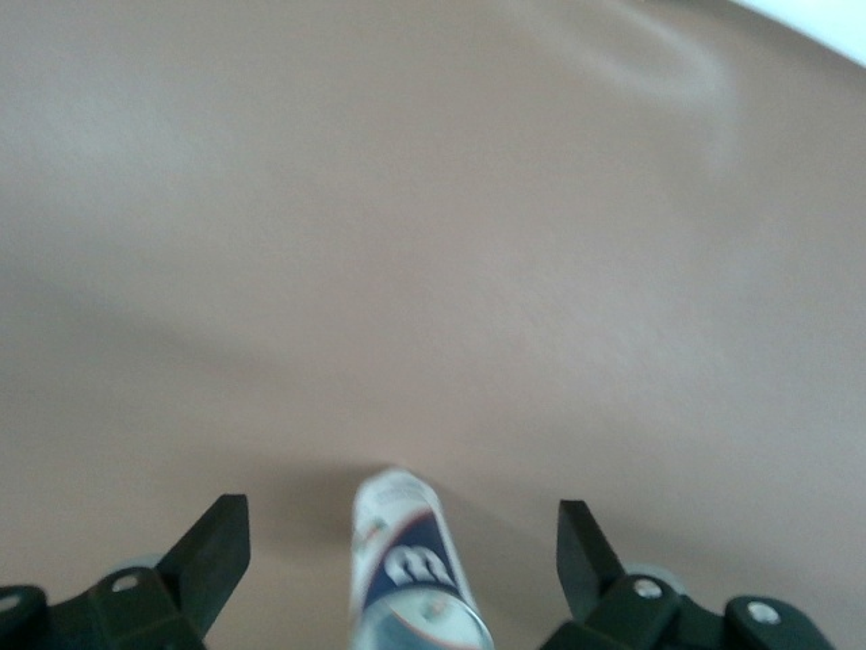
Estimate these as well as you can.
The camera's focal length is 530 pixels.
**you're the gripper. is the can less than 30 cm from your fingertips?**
yes

